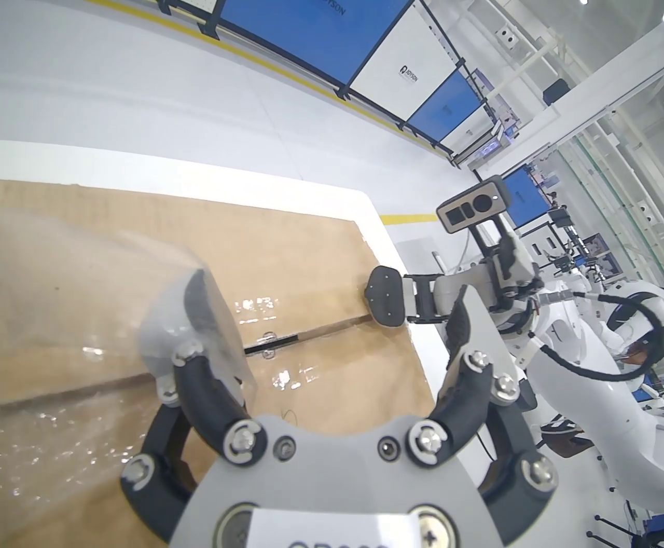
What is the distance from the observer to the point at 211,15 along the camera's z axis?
157.8 cm

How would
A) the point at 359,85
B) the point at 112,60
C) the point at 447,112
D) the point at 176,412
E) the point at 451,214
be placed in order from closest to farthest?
the point at 176,412, the point at 451,214, the point at 112,60, the point at 359,85, the point at 447,112

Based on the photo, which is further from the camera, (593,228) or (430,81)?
(593,228)

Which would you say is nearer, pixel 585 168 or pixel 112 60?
pixel 112 60

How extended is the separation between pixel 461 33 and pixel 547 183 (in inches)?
136.67

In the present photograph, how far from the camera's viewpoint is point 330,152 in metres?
1.973

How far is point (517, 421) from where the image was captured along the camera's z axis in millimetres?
70

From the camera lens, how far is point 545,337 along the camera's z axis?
0.273 m

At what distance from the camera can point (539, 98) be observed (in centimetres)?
428.4

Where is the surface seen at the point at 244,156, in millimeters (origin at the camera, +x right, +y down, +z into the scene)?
(-514, -658, 1355)

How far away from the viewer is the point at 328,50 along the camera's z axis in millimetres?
2155

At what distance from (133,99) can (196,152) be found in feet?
1.167

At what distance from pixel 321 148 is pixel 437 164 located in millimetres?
2654

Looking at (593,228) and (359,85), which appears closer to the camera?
(359,85)

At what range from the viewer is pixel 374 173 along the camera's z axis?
7.637 feet

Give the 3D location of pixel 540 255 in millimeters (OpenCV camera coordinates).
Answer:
(1888, -180, 2226)

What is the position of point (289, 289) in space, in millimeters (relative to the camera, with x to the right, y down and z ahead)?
(-39, 12, 204)

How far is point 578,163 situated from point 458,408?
730.4cm

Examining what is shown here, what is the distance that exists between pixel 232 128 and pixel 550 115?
532.7 cm

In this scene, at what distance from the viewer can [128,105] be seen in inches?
40.79

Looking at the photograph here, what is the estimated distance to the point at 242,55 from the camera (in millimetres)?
1786

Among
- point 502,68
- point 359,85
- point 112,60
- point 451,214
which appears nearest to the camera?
point 451,214

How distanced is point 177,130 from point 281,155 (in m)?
0.591
